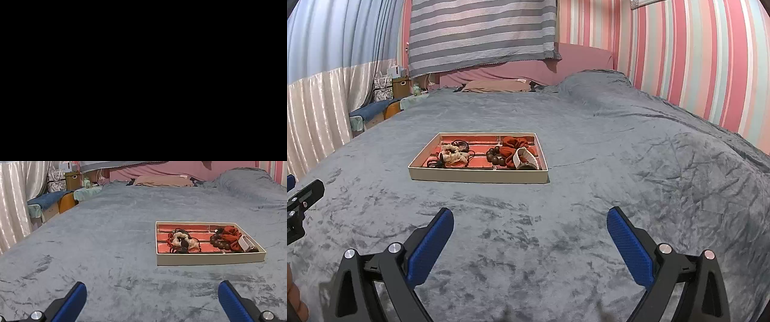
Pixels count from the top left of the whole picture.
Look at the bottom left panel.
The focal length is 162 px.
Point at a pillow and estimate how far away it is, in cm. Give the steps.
Position in the image: (164, 180)
Edges: (134, 180), (192, 181)
Size in pixels = √((192 - 134)² + (181 - 180)²) = 58 px
Real size ≈ 67.1 cm
Distance from the camera = focal length × real size / size in pixels = 162 × 67.1 / 58 = 187.4 cm
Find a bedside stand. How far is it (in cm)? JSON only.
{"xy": [64, 198], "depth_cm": 182.6}
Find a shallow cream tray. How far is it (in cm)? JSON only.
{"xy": [211, 259], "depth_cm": 39.9}
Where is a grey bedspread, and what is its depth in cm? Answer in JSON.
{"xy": [125, 311], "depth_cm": 27.9}
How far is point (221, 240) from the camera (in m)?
0.498
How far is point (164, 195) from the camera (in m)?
1.195
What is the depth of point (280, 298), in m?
0.265
